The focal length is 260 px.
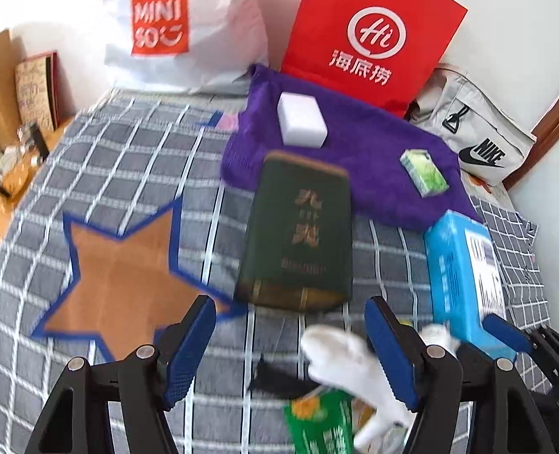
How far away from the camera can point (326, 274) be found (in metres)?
0.17

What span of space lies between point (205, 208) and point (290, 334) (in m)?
0.14

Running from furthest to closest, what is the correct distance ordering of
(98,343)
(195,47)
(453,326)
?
1. (195,47)
2. (453,326)
3. (98,343)

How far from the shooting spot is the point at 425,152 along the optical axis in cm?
35.1

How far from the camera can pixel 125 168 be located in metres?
0.24

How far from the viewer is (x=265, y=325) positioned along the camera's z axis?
0.20m

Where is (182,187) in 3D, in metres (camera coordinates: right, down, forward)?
(-0.097, -0.039, 0.245)

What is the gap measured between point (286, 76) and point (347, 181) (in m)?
0.23

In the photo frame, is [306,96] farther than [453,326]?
Yes

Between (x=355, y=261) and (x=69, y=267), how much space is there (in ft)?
0.90

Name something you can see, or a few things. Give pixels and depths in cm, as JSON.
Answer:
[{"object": "checked bedspread", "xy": [84, 176], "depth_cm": 22.0}, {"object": "white sock", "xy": [345, 355], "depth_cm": 16.3}, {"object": "red paper bag", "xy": [373, 24], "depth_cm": 26.0}, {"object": "small green tissue pack", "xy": [423, 172], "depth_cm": 32.6}, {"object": "dark green box", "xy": [301, 235], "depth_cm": 17.8}, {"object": "white sponge block", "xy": [301, 123], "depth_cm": 29.5}]

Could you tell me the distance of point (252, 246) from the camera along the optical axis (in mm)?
169

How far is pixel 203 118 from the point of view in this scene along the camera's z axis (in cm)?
30.4

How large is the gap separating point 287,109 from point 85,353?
33.7 centimetres

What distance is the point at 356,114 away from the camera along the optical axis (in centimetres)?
37.3

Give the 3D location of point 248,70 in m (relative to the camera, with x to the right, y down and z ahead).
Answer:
(-0.045, -0.217, 0.311)

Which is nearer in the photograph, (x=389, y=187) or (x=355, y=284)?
(x=355, y=284)

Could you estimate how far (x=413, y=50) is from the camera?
28.0 cm
